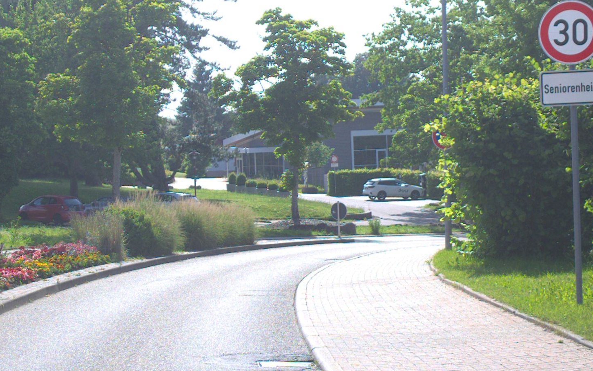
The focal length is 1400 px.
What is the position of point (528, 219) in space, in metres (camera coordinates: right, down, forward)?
(3.68, 0.53, 22.35)

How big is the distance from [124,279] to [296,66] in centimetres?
3703

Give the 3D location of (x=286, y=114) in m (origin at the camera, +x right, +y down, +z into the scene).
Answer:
(-0.43, -2.97, 59.33)

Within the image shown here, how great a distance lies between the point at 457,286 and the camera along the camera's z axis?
19.8 metres

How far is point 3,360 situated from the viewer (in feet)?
41.2

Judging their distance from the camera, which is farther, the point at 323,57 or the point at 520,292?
the point at 323,57

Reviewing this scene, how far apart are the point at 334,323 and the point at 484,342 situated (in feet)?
8.83

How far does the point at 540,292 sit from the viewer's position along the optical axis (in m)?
16.3

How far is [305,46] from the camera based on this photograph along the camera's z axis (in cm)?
6061

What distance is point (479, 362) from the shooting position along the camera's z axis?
1155 centimetres

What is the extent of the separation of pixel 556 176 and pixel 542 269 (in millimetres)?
1941

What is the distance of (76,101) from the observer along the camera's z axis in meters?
45.9

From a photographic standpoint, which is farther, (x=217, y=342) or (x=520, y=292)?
(x=520, y=292)

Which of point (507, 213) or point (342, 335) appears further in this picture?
point (507, 213)

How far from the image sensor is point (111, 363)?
1230cm

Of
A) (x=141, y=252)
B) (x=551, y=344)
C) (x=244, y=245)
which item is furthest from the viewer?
(x=244, y=245)

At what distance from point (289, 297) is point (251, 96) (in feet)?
129

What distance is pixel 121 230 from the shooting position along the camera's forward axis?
2803 cm

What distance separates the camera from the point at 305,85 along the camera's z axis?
5761 centimetres

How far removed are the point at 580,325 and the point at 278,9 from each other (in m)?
49.4

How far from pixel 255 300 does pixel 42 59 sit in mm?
49110

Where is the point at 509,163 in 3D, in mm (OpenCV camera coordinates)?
(3369, -351, 22190)

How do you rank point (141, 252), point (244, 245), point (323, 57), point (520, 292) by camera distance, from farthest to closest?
point (323, 57) > point (244, 245) > point (141, 252) > point (520, 292)
